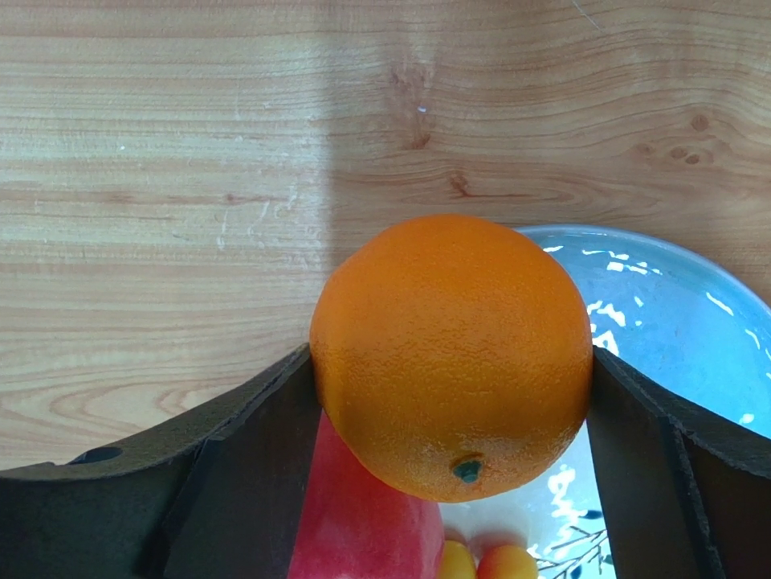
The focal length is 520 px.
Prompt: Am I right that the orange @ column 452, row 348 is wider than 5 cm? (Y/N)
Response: Y.

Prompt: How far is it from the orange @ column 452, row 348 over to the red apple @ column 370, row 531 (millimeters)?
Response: 69 mm.

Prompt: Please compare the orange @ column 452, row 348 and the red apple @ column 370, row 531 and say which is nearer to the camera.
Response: The orange.

